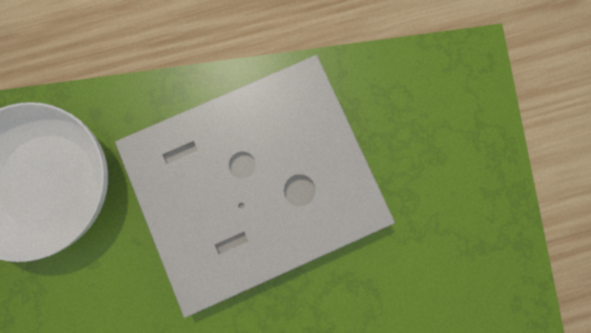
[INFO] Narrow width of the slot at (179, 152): 0.3 in
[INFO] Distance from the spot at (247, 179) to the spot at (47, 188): 5.5 in
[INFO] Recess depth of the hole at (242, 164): 0.2 in
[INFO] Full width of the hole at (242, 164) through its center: 0.7 in
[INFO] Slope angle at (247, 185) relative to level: 0 degrees
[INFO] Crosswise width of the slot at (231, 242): 0.3 in
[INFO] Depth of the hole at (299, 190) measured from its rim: 0.3 in
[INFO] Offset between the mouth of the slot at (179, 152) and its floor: 0.2 in
